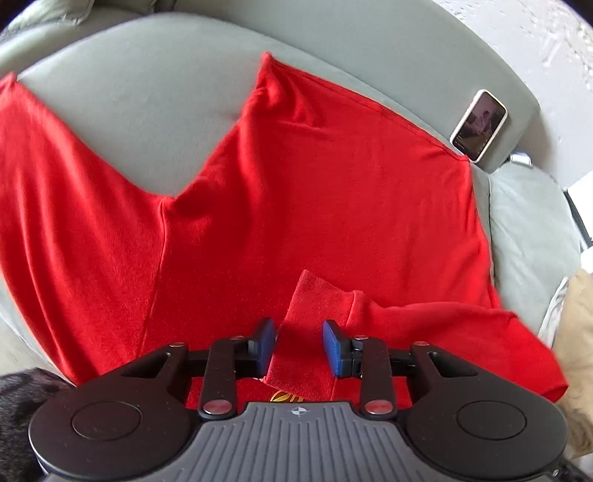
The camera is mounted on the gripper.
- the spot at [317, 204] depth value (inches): 9.1
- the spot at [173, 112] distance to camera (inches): 8.5
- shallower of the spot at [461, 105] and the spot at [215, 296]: spot at [215, 296]
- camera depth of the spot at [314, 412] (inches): 2.3
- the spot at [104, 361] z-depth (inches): 4.4
